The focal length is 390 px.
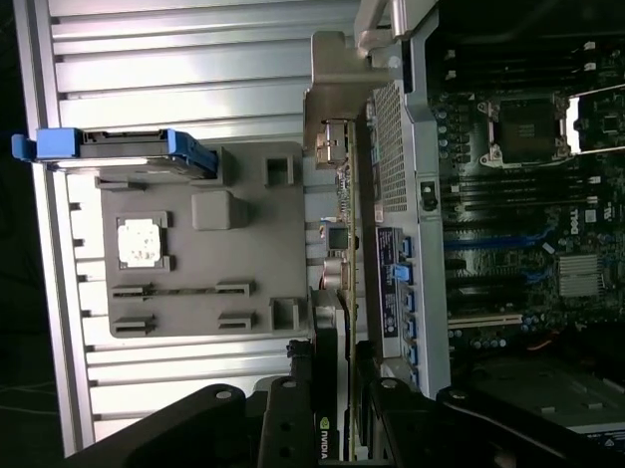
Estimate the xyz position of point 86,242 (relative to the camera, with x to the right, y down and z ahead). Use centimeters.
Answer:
(-25.2, 0.9, 43.3)

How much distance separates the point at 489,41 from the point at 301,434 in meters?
0.447

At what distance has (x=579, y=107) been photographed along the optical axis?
0.407 meters

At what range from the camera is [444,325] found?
27.0 cm

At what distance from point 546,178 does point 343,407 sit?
1.273 ft

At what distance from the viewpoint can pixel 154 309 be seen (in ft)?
1.406

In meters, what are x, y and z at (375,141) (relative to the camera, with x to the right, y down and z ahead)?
(0.063, -0.092, 0.393)

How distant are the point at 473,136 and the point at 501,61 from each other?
0.083 meters

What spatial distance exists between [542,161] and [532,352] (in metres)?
0.202

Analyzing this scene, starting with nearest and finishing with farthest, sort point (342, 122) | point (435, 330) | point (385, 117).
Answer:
point (342, 122) < point (435, 330) < point (385, 117)

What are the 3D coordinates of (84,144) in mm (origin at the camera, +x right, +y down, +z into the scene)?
(-161, -63, 274)

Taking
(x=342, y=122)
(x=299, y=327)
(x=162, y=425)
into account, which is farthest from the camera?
(x=299, y=327)

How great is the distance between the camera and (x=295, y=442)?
0.257 feet

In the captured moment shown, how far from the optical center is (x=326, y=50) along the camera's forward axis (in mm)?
124

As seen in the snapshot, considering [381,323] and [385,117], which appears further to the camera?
[381,323]

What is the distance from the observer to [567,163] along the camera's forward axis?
41.7cm

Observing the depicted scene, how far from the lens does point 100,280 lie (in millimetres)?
435

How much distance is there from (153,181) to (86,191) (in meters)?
0.088

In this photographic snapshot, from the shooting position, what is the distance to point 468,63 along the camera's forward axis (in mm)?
408

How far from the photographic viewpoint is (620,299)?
42.8 cm

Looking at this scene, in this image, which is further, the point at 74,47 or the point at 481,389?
the point at 74,47

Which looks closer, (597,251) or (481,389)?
(481,389)

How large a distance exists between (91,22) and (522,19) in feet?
1.451
